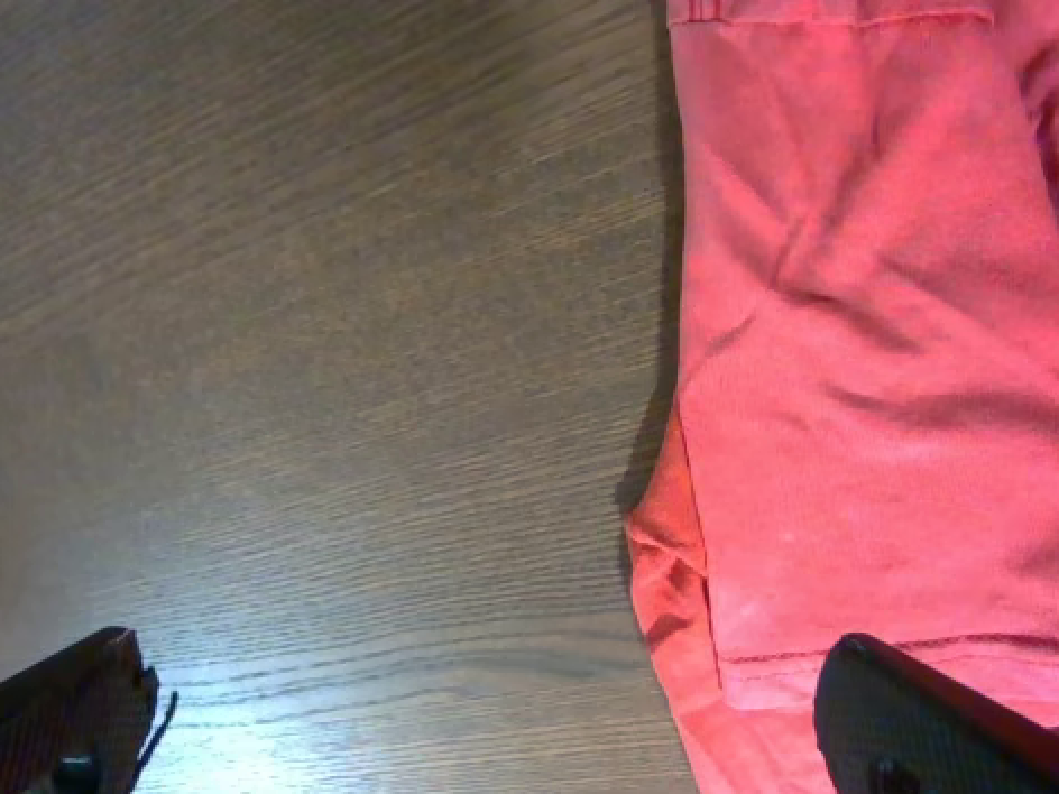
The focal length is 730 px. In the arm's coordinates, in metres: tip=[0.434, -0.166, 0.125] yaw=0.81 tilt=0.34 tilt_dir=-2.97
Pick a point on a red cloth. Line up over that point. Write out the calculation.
Red cloth: at (929, 478)
Going straight down, the gripper lands at: (604, 421)
Gap right in the picture ≈ 0.088 m
Gap up in the picture ≈ -0.008 m
Picture right, in the arm's axes = (cos(yaw), sin(yaw)) = (cos(0.81), sin(0.81)) = (0.689, 0.724)
Picture up, in the arm's axes = (-sin(yaw), cos(yaw)) = (-0.724, 0.689)
Move = gap right · picture right + gap up · picture up = 0.088 · (0.689, 0.724) + (-0.008) · (-0.724, 0.689) = (0.066, 0.058) m
Goal = tip + move = (0.434, -0.166) + (0.066, 0.058) = (0.500, -0.108) m
Distance to move = √(0.066² + 0.058²) = 0.088 m
Lined up before the move (within 0.02 m)? 0.088 ≥ 0.02, so no
